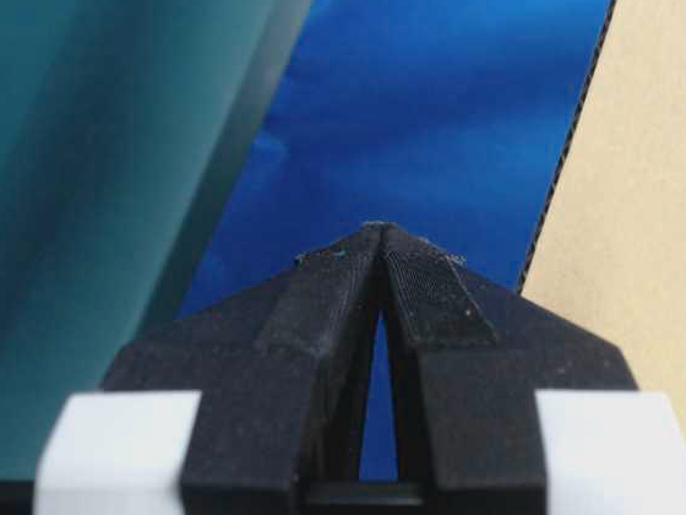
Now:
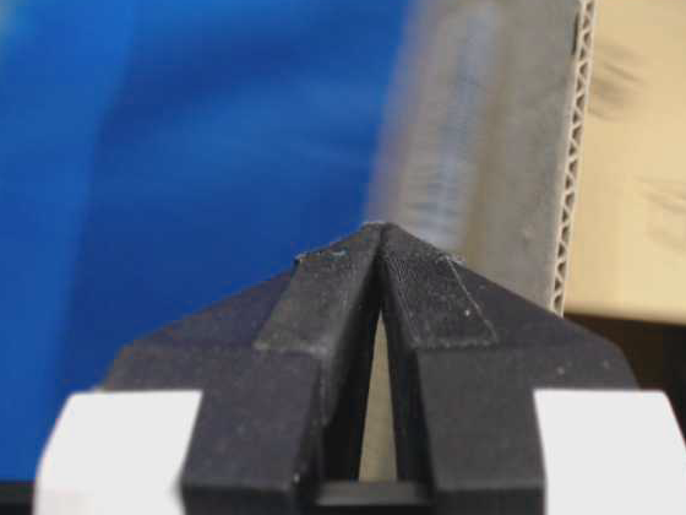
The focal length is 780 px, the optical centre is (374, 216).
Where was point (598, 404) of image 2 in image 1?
on the gripper
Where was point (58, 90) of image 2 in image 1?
[399, 103]
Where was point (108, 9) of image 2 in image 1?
[462, 29]
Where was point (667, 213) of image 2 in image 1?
out of view
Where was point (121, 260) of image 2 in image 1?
hidden
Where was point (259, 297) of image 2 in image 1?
on the gripper
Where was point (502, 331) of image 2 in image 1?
on the gripper
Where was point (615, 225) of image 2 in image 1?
out of view
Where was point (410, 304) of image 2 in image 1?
on the gripper
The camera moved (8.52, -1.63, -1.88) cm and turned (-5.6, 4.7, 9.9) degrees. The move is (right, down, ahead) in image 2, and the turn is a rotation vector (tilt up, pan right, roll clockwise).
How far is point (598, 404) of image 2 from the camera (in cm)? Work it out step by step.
Match in image 1: it moves with the camera, so can't triangulate
Depth by eye: about 6.9 cm
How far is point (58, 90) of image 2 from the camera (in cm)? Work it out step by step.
Match in image 1: (399, 103)
Lens distortion: small
Without the rotation = (399, 103) rotated by (5.6, -4.7, -9.9) degrees = (308, 27)
Parallax in x = 308 - 58 = 250 px
Pixels from centre = 308 - 374 = -66 px
Depth = (focal length * move right - pixels from centre * move ahead) / parallax = (780 * 8.52 - (-66) * (-1.88)) / 250 = (6645.6 - 124.08) / 250 = 6521.52 / 250 = 26.1 cm
